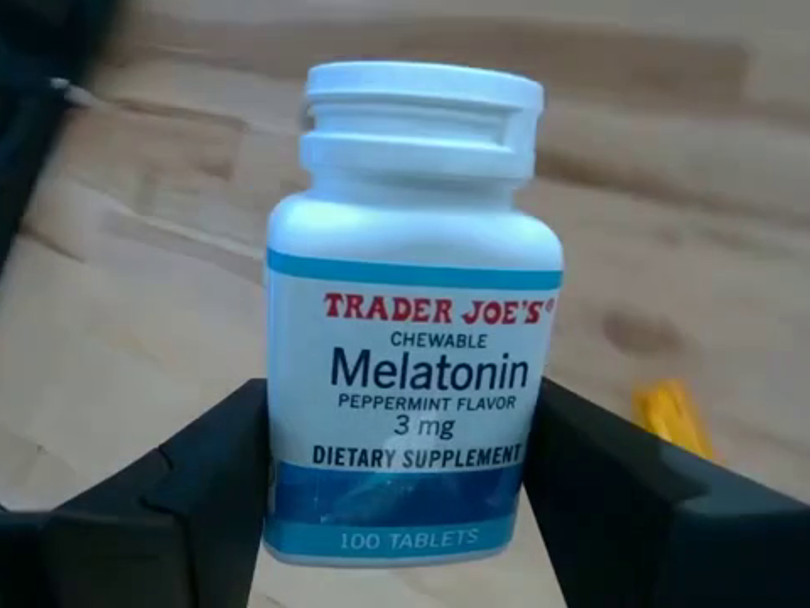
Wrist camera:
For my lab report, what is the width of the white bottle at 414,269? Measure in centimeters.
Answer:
~4.4cm
